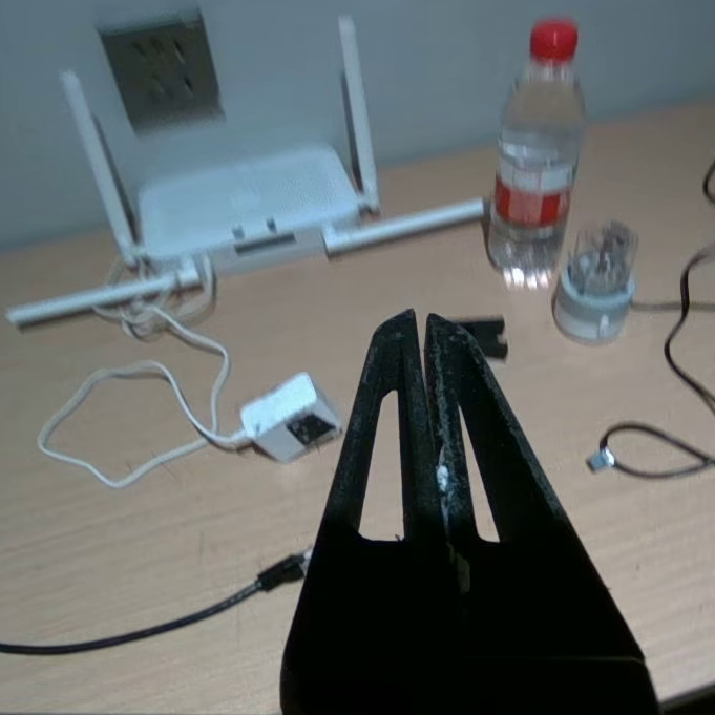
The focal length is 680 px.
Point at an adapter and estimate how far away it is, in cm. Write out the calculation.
Location: (291, 430)
Edges: (252, 444), (326, 398)
Apparent size = √((326 - 252)² + (444 - 398)²) = 87 px
Physical size ≈ 6.1 cm
Depth = focal length · physical size / apparent size = 680 · 6.1 / 87 = 47.7 cm
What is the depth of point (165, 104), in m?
0.61
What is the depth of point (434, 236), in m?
0.66
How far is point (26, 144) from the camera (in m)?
0.62
